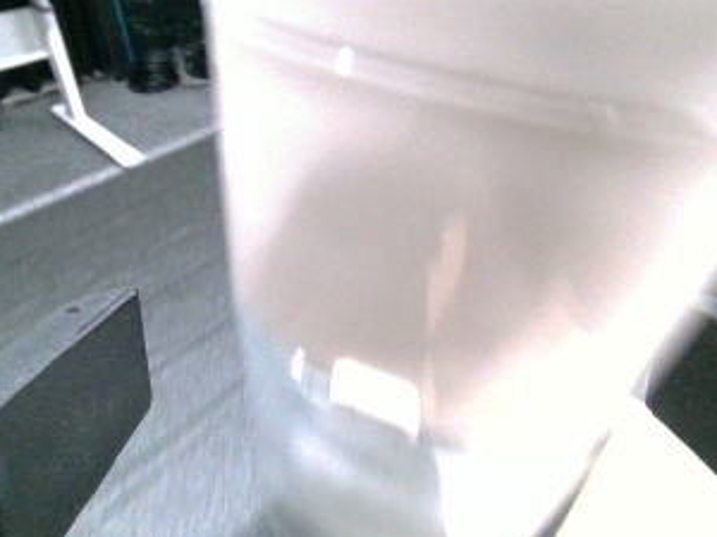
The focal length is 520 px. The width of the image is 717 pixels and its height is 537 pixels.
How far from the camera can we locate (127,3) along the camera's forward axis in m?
1.946

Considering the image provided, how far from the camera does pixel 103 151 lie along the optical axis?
1685mm

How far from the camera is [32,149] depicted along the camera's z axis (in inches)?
65.87

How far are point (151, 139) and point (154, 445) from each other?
5.565 ft

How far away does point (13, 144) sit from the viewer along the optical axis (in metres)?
1.688

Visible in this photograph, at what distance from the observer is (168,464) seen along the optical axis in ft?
1.000

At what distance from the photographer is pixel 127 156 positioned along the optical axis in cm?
167.1

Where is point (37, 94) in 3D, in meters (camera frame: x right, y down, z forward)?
(-1.232, -0.669, 1.947)

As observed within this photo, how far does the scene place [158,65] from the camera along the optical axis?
82.30 inches

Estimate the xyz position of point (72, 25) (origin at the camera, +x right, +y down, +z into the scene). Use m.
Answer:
(-1.116, -0.953, 1.986)

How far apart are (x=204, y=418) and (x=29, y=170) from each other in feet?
5.298

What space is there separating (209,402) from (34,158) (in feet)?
5.474

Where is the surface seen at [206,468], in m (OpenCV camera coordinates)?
(-0.089, 0.118, 0.304)

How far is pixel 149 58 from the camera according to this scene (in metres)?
2.076

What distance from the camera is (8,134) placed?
5.659 feet
